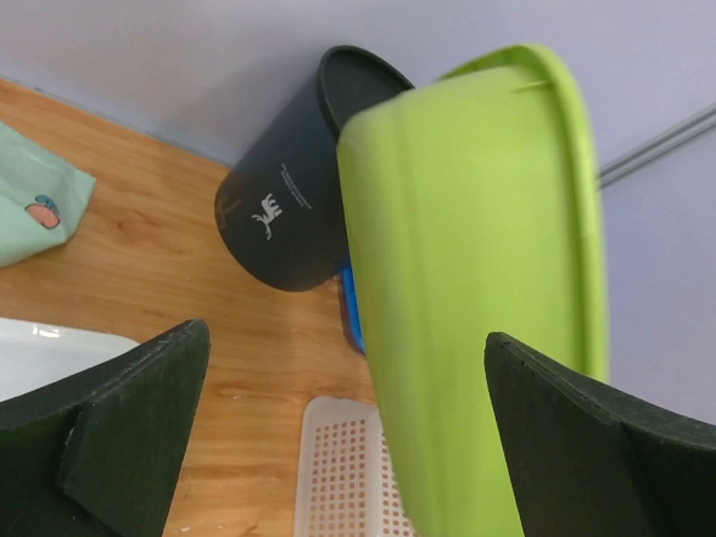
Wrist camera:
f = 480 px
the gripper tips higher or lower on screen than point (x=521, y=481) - higher
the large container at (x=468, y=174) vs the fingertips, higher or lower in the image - higher
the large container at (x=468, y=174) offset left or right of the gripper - right: 47 mm
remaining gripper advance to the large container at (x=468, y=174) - 73 mm
